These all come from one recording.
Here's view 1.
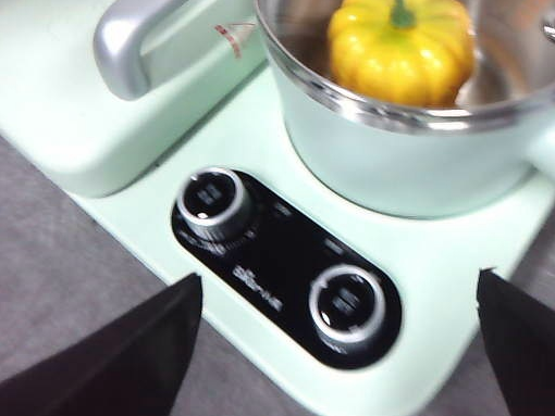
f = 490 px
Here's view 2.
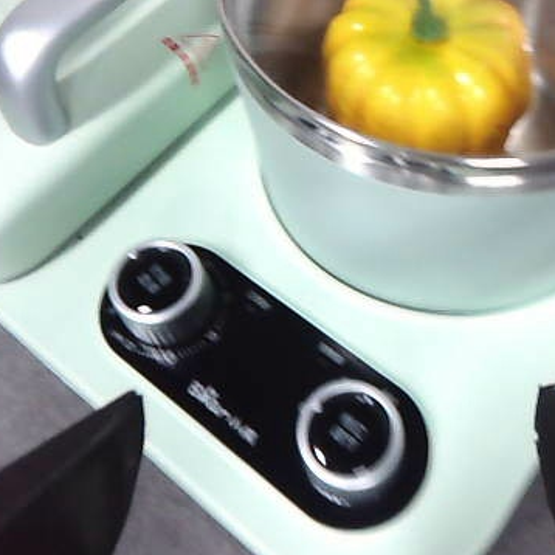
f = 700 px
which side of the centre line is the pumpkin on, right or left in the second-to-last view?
Right.
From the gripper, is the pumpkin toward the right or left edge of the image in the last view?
Right.
